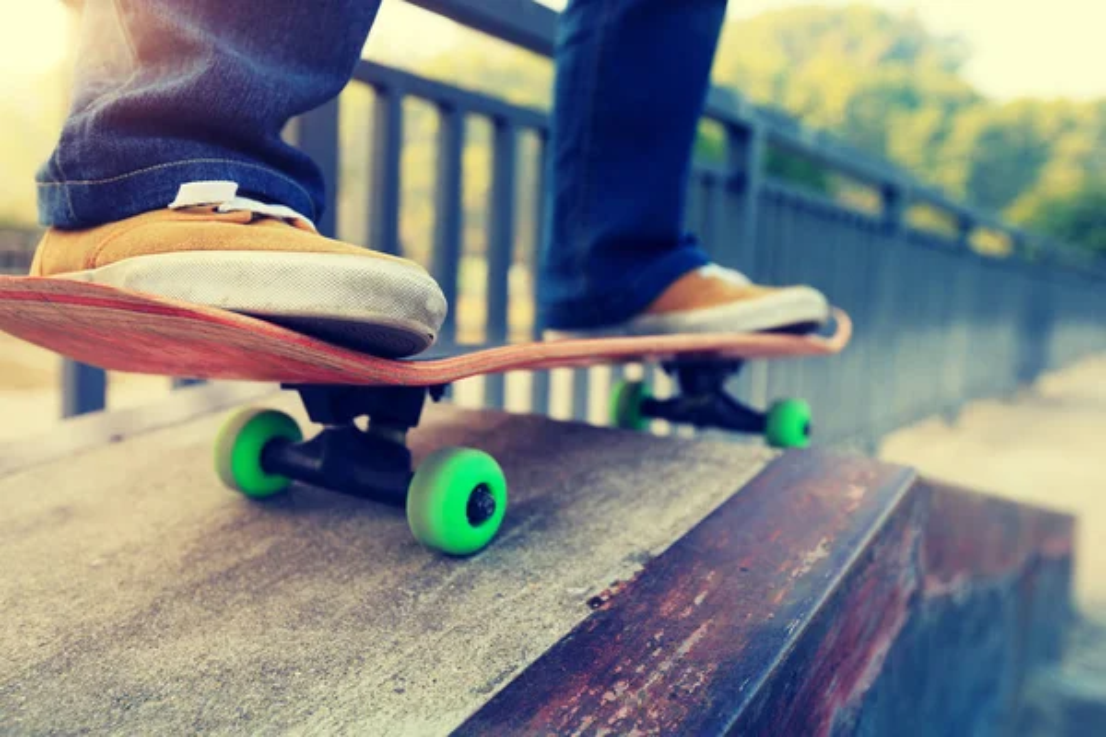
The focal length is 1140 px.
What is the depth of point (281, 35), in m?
0.708
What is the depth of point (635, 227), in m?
1.011
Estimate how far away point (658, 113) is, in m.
0.997
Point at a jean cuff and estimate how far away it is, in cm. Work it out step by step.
Position in the image: (161, 192)
Opposite edges: (39, 203), (305, 188)
Size in pixels = √((305 - 39)² + (203 - 188)²) = 266 px
Actual size ≈ 16.3 cm
Distance from the camera = focal length × actual size / size in pixels = 1140 × 16.3 / 266 = 69.9 cm
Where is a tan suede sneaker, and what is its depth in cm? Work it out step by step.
Position in the image: (257, 271)
Opposite edges: (50, 231), (445, 308)
Size in pixels = √((445 - 50)² + (308 - 231)²) = 402 px
Actual size ≈ 23.3 cm
Distance from the camera = focal length × actual size / size in pixels = 1140 × 23.3 / 402 = 66.1 cm
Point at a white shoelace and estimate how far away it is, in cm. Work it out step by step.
Position in the image: (231, 201)
Opposite edges: (177, 190), (314, 223)
Size in pixels = √((314 - 177)² + (223 - 190)²) = 141 px
Actual size ≈ 8.5 cm
Distance from the camera = focal length × actual size / size in pixels = 1140 × 8.5 / 141 = 68.7 cm
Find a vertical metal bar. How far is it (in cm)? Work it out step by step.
Position in the image: (500, 247)
Opposite edges: (493, 406), (504, 118)
Size in pixels = √((504 - 493)² + (406 - 118)²) = 288 px
Actual size ≈ 35.6 cm
Distance from the camera = focal length × actual size / size in pixels = 1140 × 35.6 / 288 = 140.9 cm
